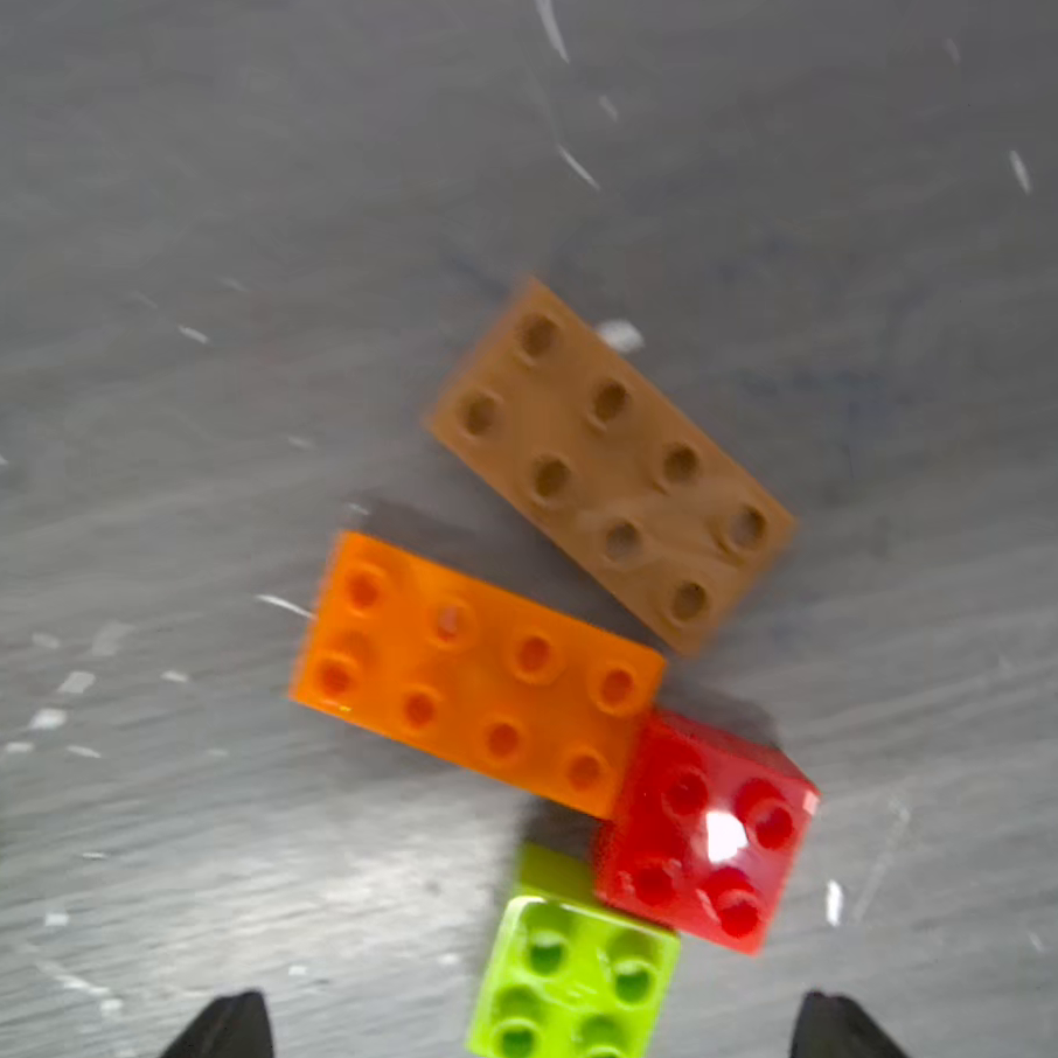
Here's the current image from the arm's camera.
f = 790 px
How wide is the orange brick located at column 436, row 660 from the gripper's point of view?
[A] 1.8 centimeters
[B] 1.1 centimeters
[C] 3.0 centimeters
[C] 3.0 centimeters
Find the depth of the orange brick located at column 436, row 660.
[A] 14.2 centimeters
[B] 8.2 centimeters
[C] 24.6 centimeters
[A] 14.2 centimeters
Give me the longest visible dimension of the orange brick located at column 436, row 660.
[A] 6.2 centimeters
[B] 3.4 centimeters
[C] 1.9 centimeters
[A] 6.2 centimeters
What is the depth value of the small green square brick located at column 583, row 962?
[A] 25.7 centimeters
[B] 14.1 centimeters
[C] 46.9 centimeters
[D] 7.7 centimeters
[B] 14.1 centimeters
